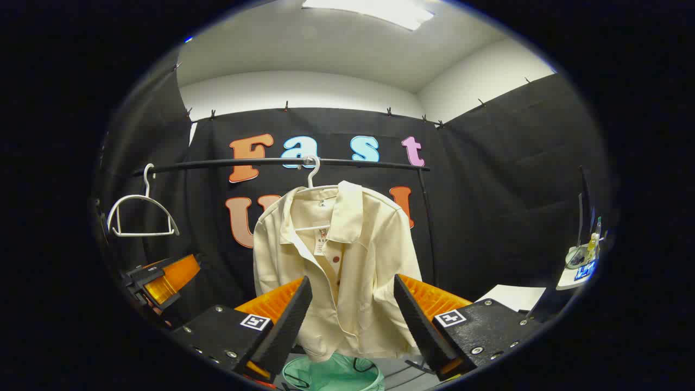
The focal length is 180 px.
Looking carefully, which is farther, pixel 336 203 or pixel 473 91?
pixel 473 91

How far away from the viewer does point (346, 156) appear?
42.68 inches

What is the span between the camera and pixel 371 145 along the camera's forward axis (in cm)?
115.3

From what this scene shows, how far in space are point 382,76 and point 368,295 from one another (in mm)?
2695

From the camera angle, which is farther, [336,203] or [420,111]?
[420,111]

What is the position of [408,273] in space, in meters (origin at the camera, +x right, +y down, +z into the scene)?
(0.113, 0.160, 0.291)

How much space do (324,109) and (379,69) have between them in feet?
4.74

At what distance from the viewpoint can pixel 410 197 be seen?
1.12m

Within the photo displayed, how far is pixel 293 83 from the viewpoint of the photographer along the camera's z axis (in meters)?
1.60

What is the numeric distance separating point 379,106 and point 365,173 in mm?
1463

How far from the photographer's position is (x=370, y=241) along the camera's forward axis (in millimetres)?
345

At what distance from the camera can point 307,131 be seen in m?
1.06

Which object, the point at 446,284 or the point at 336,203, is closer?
the point at 336,203

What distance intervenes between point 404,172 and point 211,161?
1120mm

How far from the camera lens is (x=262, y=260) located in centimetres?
41.0

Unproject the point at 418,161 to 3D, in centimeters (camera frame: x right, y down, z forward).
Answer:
(53.6, -33.5, 122.2)

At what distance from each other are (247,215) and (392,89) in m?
2.62

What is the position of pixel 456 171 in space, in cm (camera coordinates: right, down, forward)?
(92.4, -27.5, 126.2)

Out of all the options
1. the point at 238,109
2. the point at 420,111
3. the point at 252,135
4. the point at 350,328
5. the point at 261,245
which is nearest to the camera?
the point at 350,328

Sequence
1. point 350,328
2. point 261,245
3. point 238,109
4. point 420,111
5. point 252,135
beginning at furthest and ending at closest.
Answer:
point 420,111 > point 238,109 > point 252,135 > point 261,245 > point 350,328

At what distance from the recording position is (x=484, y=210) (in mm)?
1024

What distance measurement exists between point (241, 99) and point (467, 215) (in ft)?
8.39

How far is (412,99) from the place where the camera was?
211.2 centimetres
